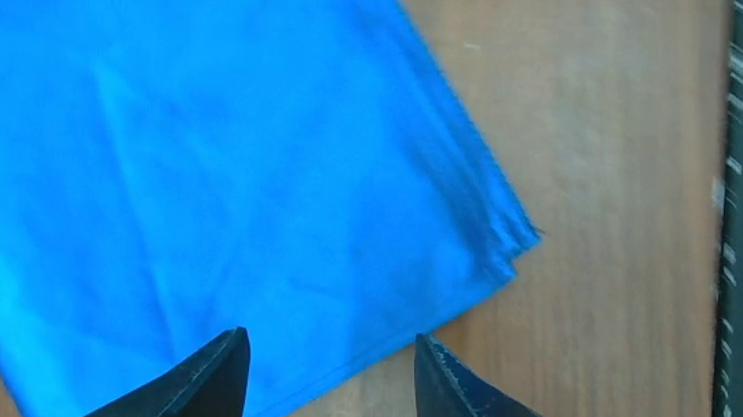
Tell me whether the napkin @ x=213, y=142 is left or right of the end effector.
left
